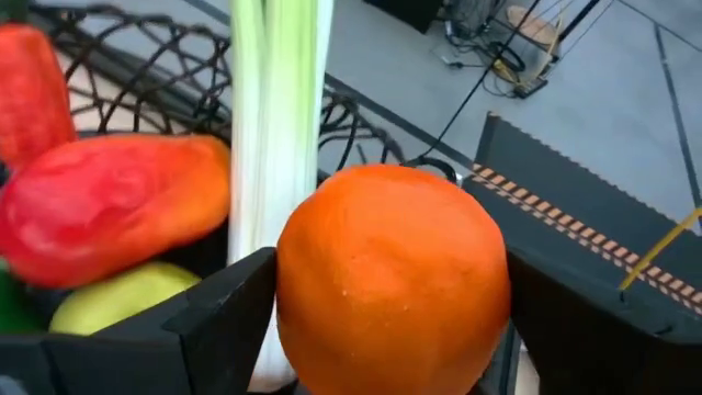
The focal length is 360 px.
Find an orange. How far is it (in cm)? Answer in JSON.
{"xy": [393, 280], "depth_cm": 8.1}
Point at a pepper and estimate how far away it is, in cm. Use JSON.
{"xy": [117, 196], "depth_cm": 14.2}
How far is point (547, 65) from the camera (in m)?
2.426
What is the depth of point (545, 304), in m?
0.083
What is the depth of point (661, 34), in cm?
365.2
